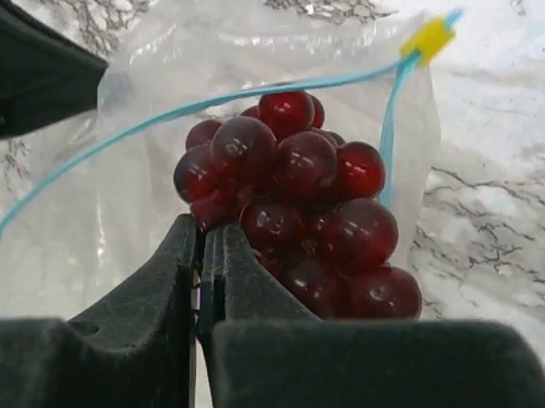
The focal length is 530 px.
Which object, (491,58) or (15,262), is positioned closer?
(491,58)

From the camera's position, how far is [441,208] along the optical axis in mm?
300

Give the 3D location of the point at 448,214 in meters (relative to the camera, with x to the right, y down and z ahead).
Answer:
(0.095, 0.005, 0.298)

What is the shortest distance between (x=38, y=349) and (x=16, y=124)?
27.9 cm

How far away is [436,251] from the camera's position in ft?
0.967

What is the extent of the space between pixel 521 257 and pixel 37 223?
0.311 metres

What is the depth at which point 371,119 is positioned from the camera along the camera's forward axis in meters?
0.323

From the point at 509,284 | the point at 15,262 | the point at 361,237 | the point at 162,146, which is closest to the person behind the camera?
the point at 361,237

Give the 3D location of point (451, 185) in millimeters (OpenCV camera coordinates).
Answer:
(98, -11, 302)

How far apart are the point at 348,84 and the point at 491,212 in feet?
0.366

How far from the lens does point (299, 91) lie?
0.175 m

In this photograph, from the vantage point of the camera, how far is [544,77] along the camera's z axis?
302 mm

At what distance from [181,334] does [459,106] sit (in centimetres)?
27.9

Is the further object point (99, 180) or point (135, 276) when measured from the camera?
point (99, 180)

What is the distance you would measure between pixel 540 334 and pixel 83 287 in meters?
0.267

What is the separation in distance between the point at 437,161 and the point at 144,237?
0.187 meters

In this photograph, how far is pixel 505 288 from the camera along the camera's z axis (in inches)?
11.06

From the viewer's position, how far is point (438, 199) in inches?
11.87

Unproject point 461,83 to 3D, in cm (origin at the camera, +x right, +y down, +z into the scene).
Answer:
(11.0, -7.1, 31.5)

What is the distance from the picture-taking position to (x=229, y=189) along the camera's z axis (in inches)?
5.87

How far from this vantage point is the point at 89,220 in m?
0.363

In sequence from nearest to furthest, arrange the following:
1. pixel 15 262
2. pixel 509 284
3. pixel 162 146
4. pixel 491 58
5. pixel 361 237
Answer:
pixel 361 237 → pixel 509 284 → pixel 491 58 → pixel 162 146 → pixel 15 262
